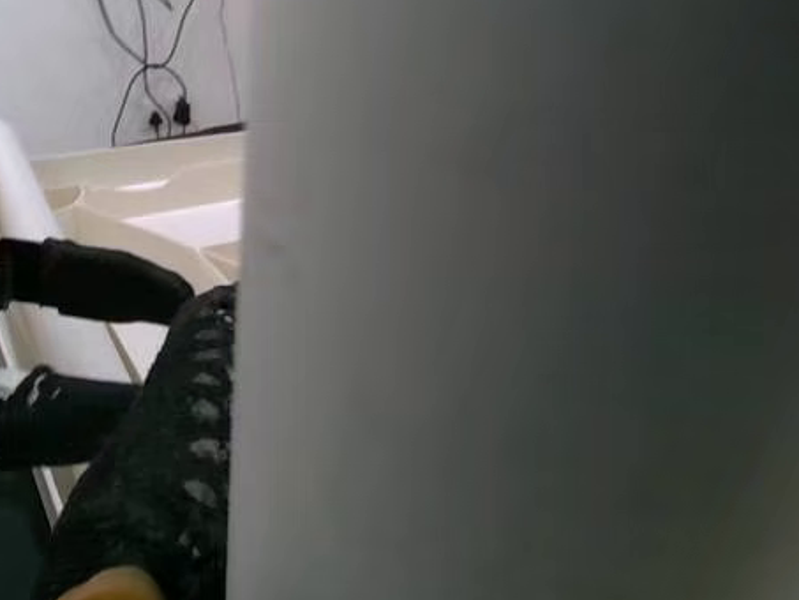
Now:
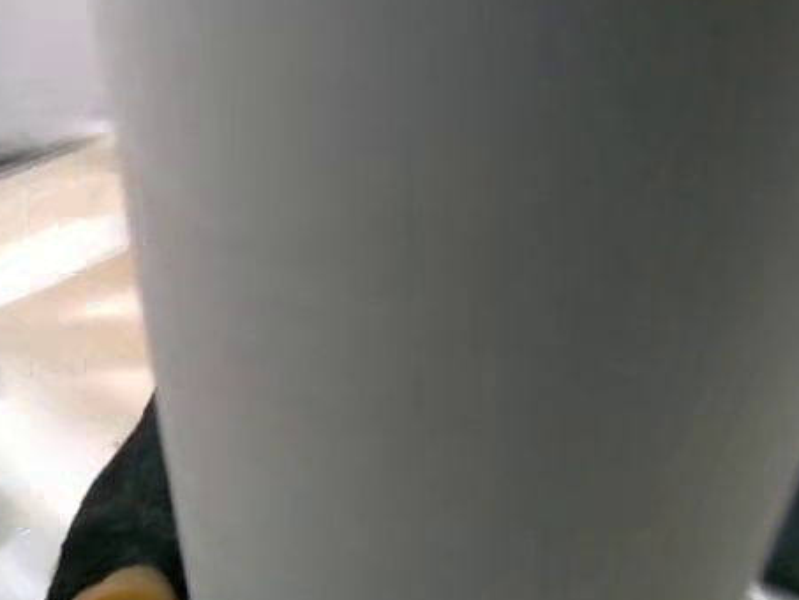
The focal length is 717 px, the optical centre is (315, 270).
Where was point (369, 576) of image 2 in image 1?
out of view
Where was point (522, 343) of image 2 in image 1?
out of view
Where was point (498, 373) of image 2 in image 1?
out of view
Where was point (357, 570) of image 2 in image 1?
out of view
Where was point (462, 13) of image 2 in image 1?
out of view
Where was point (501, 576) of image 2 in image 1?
out of view
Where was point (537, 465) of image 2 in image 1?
out of view
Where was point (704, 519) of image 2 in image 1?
out of view
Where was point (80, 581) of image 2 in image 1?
on the gripper
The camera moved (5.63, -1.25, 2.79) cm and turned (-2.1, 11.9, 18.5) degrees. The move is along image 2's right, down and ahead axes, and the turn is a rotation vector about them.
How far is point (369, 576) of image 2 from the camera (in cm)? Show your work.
In image 1: out of view, so can't triangulate
Estimated depth ≈ 6.3 cm
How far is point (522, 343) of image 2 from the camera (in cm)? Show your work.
In image 1: out of view, so can't triangulate
Estimated depth ≈ 5.1 cm
